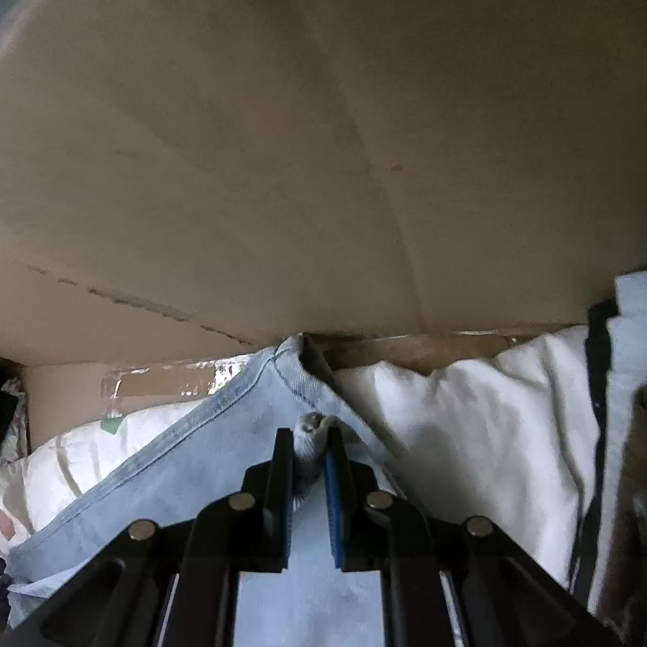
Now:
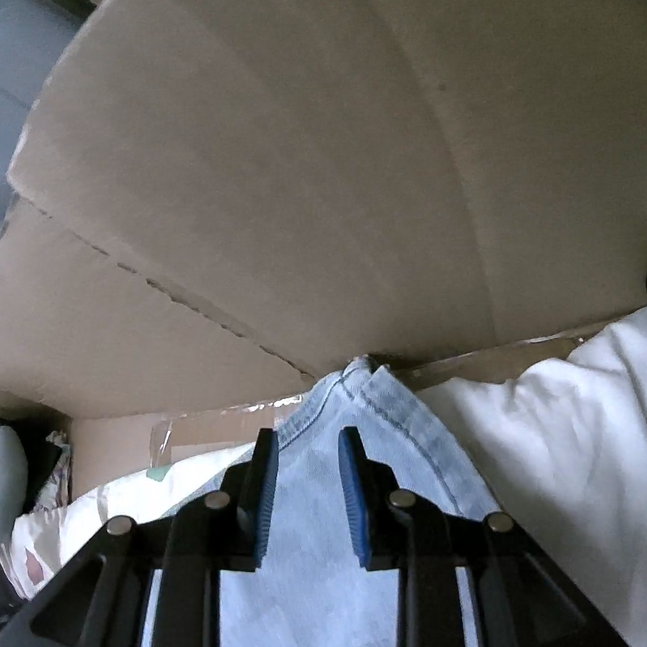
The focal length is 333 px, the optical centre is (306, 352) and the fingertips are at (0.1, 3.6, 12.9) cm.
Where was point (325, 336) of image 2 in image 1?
[262, 318]
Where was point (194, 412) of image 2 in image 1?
[140, 365]
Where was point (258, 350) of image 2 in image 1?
[198, 328]
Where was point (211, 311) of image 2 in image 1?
[152, 306]
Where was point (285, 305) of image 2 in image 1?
[227, 300]
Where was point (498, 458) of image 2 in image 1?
[414, 445]
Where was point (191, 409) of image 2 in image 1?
[137, 362]
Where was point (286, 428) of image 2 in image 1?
[227, 392]
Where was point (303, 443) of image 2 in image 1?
[242, 408]
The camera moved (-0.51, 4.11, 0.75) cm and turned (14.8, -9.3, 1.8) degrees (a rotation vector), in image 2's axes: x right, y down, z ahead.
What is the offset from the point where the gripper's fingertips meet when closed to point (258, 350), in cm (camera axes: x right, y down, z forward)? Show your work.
In image 1: (198, 328)
Lens distortion: small
Without the rotation = (198, 328) rotated by (-14.8, 9.3, -1.8) degrees = (255, 417)
Shift in y = 417 − 350 = 67 px
Pixels from centre = 417 − 352 = 65 px
Depth = (focal length × move down − pixels from centre × move ahead) / shift = (333 × 4.11 − 65 × 0.75) / 67 = (1368.63 − 48.75) / 67 = 1319.88 / 67 = 19.7 cm
Right of the camera = (x − centre x) × depth / focal length = (258 − 306) × 19.7 / 333 = -2.8 cm
Down from the camera = (y − centre y) × depth / focal length = (350 − 352) × 19.7 / 333 = -0.1 cm
Offset = (right, down, depth) − fingertips = (-2.8, -0.1, 19.7) − (0.1, 3.6, 12.9) = (-2.9, -3.7, 6.8) cm
If I closed now, would that point be between the fingertips? no
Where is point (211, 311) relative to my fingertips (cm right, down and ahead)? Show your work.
In image 1: (152, 306)
Lens distortion: large, but it mostly cancels out here
Without the rotation = (152, 306) rotated by (-14.8, 9.3, -1.8) degrees = (214, 397)
Shift in y = 397 − 311 = 86 px
Pixels from centre = 397 − 352 = 45 px
Depth = (focal length × move down − pixels from centre × move ahead) / shift = (333 × 4.11 − 45 × 0.75) / 86 = (1368.63 − 33.75) / 86 = 1334.88 / 86 = 15.5 cm
Right of the camera ≈ -4.6 cm
Down from the camera ≈ -2.0 cm
Offset = (right, down, depth) − fingertips = (-4.6, -2.0, 15.5) − (0.1, 3.6, 12.9) = (-4.7, -5.6, 2.6) cm
If I closed now, would that point be between the fingertips? no
